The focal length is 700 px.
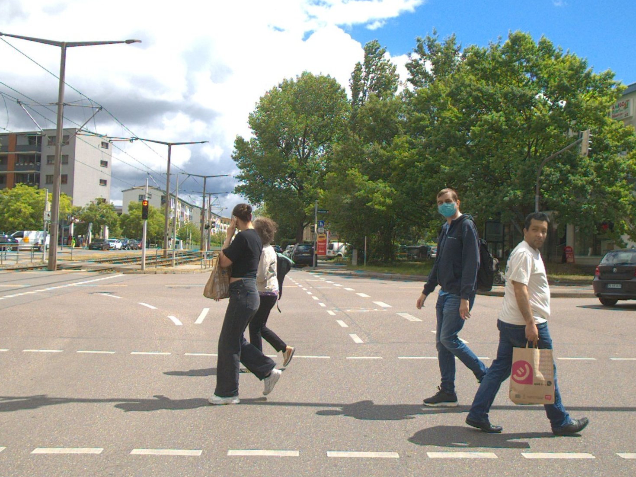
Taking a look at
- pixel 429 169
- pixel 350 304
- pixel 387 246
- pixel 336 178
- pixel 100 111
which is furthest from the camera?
pixel 336 178

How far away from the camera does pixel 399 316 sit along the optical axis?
14.1 meters

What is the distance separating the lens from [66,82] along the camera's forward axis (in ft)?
100

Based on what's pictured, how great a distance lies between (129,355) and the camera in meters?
8.83

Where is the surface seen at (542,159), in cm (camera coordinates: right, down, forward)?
(1089, -363, 3399)

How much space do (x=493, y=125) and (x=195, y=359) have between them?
2869cm

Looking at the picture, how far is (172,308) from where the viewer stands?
15042 mm

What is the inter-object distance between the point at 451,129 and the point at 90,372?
105ft

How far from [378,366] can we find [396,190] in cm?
3542

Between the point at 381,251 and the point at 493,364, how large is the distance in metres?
42.3

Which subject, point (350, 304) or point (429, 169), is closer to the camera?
point (350, 304)

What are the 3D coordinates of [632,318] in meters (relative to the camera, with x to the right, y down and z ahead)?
(6.30, 1.52, 14.11)

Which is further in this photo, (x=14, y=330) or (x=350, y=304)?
(x=350, y=304)

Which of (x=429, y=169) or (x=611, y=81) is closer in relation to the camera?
(x=611, y=81)

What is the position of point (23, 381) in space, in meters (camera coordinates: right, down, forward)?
(-3.07, 1.42, 7.26)

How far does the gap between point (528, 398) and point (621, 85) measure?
34.3 m

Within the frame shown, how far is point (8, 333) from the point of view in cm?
1055

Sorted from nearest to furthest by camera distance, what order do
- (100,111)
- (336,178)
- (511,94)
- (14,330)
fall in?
(14,330), (100,111), (511,94), (336,178)

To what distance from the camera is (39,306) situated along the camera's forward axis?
14940mm

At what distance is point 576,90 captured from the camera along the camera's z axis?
1382 inches

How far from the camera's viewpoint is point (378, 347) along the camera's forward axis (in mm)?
9881

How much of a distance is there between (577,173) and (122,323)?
1027 inches

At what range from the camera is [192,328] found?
11.6m
